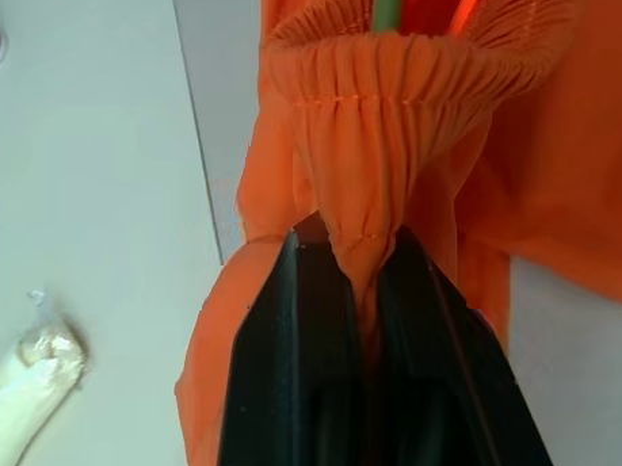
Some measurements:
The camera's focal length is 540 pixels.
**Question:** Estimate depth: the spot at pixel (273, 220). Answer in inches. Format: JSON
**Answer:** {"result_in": 5.3}

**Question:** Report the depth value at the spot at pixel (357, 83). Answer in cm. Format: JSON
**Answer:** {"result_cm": 6.2}

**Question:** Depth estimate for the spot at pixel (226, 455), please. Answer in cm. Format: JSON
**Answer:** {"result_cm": 5.8}

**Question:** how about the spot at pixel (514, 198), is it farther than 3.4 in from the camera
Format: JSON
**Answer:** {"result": true}

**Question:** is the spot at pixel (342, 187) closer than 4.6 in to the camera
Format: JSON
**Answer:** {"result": true}

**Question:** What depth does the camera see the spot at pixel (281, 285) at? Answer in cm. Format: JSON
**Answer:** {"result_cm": 6.8}

